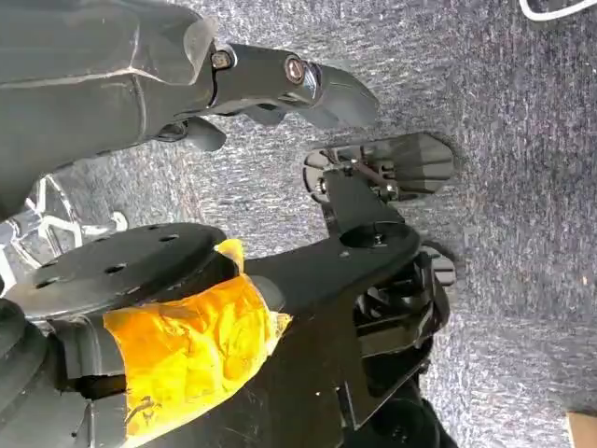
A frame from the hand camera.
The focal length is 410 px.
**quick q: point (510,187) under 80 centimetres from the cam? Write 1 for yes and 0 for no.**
1

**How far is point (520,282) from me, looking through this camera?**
58.1 centimetres

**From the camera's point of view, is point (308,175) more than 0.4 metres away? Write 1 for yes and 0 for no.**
1

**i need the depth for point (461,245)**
59.5 centimetres

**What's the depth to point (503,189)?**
54.8 centimetres

